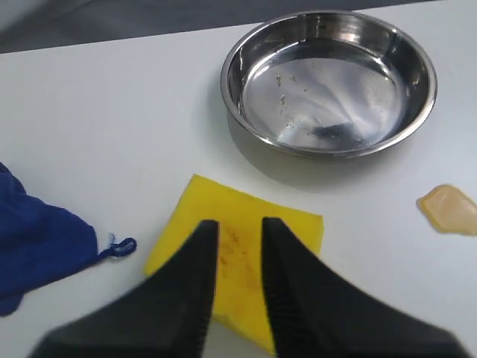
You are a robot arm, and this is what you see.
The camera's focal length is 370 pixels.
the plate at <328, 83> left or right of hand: right
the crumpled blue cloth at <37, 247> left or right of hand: left
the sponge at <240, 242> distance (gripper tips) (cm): 18
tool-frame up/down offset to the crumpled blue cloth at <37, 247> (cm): down 14
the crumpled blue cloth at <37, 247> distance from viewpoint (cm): 37
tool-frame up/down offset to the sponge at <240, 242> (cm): down 9
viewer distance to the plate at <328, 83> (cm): 47
